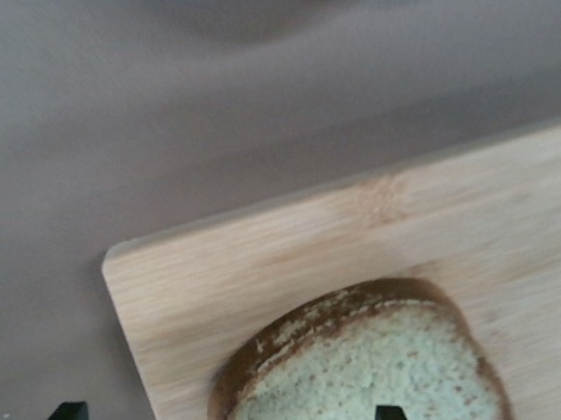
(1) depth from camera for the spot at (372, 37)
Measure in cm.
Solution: 19.4 centimetres, roughly.
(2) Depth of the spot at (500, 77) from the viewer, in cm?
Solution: 20.7 centimetres.
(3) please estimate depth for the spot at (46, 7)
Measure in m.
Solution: Depth: 0.172 metres.
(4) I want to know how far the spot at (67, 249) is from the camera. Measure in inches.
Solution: 7.5 inches, roughly.
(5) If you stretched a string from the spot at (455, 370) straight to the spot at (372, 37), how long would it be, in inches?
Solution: 4.9 inches
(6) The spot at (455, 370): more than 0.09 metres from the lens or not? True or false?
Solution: True
